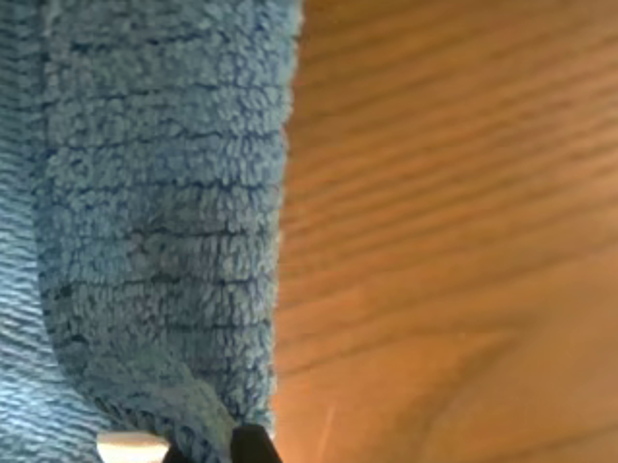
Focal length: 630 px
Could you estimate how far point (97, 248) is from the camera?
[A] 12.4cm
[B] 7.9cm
A
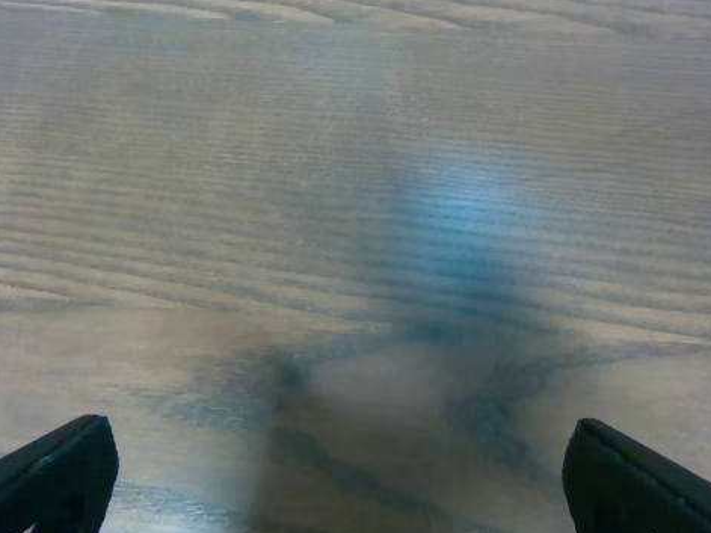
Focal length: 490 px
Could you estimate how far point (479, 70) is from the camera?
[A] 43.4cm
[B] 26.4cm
B
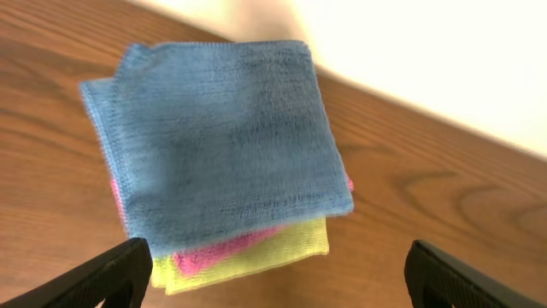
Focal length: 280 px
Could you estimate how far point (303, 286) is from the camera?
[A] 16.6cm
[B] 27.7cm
B
